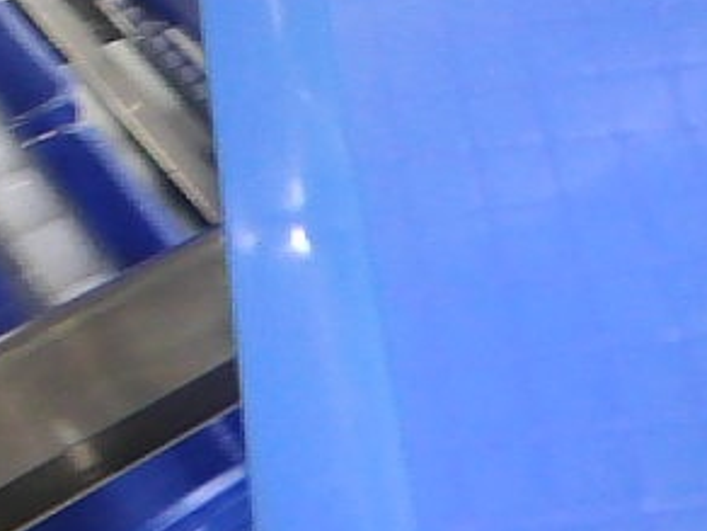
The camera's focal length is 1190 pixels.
How far is the spot at (x=516, y=488) from where the picture was taken in millimetres? about 270 millimeters
I want to know how far the spot at (x=420, y=381) is from the camera. I need it in millimetres. about 314 millimeters
What distance is the spot at (x=608, y=343) from the camera at in millimetres? about 286 millimeters
Find the distance between the spot at (x=311, y=469) and the camera. I need it in millimetres. about 93 millimeters
Please report the distance between the lens and the spot at (x=589, y=124). I need it in millimetres. about 316 millimeters
Could you estimate how far the spot at (x=279, y=61) is from the camera in millimetres? about 113 millimeters
the depth at the spot at (x=168, y=389) in millimetres? about 447 millimeters
